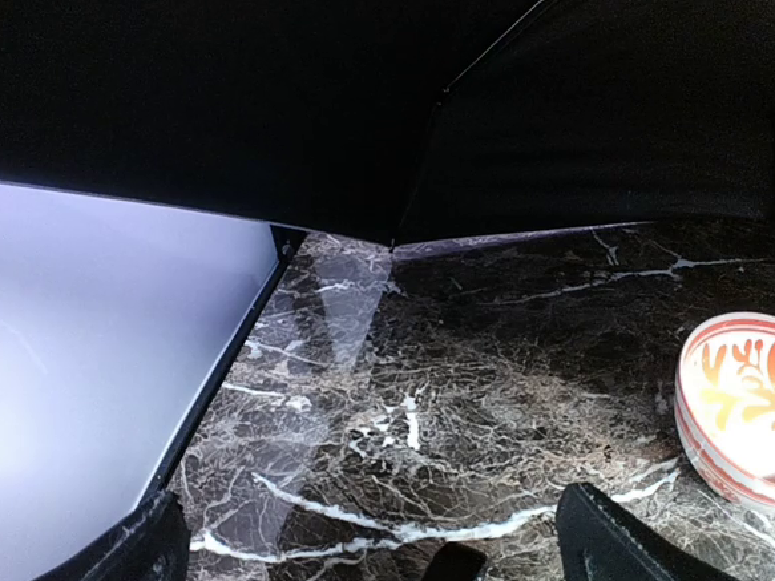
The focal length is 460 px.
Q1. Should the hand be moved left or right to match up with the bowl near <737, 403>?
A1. Right, judging by the image.

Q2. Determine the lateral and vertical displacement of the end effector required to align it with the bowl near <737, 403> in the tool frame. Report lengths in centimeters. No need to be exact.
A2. It's 20 centimeters to the right and 5 centimeters down in the gripper's frame.

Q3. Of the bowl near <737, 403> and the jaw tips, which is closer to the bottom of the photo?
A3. The jaw tips are nearer the bottom of the photo than the bowl near <737, 403>.

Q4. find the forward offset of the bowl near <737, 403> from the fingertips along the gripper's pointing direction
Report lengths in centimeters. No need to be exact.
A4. That'd be 8 centimeters.

